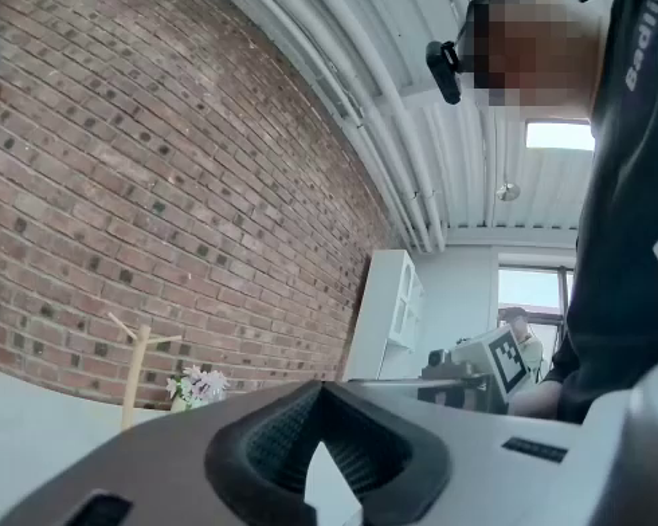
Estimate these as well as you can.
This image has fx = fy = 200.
Point (145, 371) is how far from the camera in meters? Leave out the unit.
Answer: 0.45
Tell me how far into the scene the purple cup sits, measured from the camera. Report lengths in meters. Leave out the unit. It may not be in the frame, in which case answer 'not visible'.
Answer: not visible
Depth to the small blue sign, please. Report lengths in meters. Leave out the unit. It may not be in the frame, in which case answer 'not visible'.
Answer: not visible
